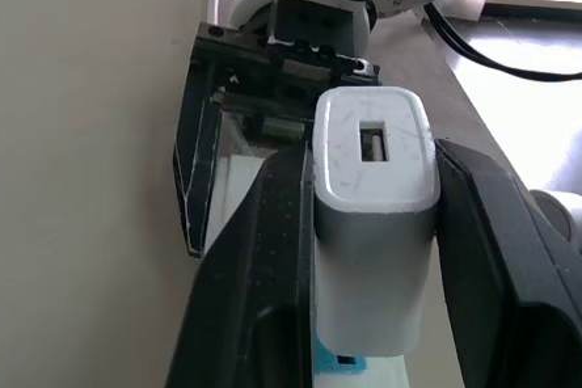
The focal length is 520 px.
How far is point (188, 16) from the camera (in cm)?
32.7
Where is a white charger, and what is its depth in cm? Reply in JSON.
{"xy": [372, 216], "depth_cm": 8.5}
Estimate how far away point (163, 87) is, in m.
0.27
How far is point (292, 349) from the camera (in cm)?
6.2
